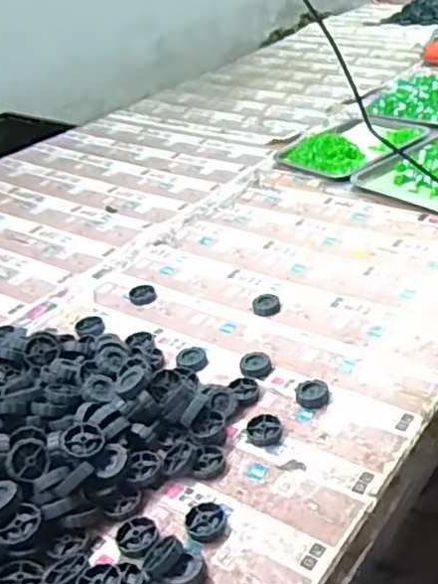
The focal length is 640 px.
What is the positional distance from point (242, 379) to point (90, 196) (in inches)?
30.58

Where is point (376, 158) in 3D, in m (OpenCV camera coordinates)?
(0.326, -0.273, 1.307)

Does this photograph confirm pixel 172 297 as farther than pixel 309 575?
Yes

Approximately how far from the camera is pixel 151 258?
114.6 cm

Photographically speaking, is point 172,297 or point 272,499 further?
point 172,297

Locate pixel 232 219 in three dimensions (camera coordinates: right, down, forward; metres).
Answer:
(0.030, -0.133, 1.206)

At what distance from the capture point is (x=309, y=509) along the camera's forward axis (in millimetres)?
616

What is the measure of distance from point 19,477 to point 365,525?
13.70 inches

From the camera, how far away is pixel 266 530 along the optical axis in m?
0.60

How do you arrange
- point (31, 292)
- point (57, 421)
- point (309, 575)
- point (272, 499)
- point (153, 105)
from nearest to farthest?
point (309, 575)
point (272, 499)
point (57, 421)
point (31, 292)
point (153, 105)

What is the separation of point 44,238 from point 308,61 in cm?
122.6

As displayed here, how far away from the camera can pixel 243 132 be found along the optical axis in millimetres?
1625

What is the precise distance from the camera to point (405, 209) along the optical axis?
1128 mm

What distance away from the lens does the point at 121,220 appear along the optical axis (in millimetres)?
1312

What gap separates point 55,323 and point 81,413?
0.33m

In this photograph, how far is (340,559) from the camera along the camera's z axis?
567 millimetres

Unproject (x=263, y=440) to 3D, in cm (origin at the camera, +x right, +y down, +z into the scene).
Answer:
(5.0, 16.5, 70.3)

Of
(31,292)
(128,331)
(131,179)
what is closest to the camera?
(128,331)

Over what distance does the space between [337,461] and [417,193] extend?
0.66m

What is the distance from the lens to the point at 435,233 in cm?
103.2

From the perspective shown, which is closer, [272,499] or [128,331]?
[272,499]

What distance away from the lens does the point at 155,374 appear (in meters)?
0.78

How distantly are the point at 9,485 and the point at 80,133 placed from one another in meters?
1.38
